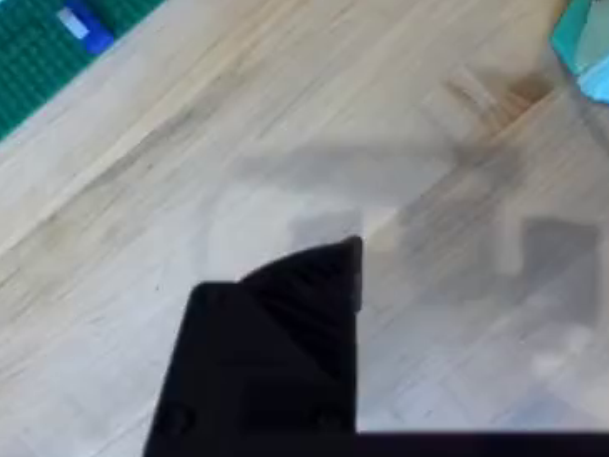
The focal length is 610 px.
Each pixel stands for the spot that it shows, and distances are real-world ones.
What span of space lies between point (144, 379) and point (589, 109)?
325 millimetres

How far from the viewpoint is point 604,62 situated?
30.4cm

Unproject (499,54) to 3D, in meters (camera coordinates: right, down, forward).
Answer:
(0.120, -0.107, 0.364)

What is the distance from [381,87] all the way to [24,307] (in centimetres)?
26.7

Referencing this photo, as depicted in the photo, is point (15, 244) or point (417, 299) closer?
point (417, 299)

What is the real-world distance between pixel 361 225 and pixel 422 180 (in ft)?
0.156

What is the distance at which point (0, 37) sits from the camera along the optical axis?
404 mm

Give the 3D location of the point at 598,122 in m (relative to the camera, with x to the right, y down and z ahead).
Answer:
(0.179, -0.065, 0.356)

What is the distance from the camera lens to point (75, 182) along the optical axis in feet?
1.319

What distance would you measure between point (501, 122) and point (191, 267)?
0.214 meters

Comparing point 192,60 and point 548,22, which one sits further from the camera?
point 192,60

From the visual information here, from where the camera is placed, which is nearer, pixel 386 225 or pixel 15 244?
pixel 386 225

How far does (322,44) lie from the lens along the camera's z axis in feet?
1.244

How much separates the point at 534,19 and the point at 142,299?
30.1 cm

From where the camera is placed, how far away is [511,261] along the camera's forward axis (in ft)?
1.197

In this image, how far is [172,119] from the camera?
0.393 m

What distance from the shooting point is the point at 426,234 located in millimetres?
372

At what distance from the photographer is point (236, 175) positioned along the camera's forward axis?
0.388m

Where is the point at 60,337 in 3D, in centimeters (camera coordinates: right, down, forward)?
(-15.4, 7.0, 40.5)

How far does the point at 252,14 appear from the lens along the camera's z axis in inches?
15.16

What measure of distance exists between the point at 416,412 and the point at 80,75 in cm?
30.0
